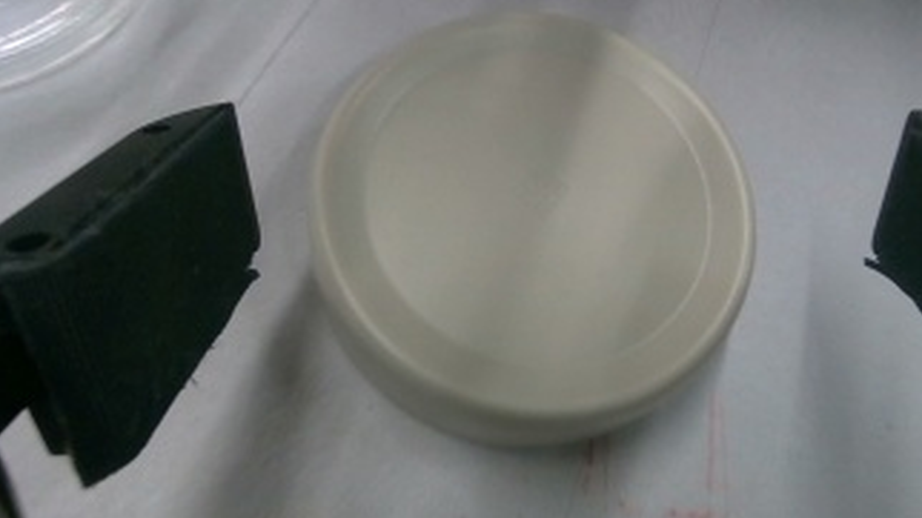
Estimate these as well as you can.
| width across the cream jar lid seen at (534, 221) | 7.8 cm |
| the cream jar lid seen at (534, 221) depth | 11.0 cm |
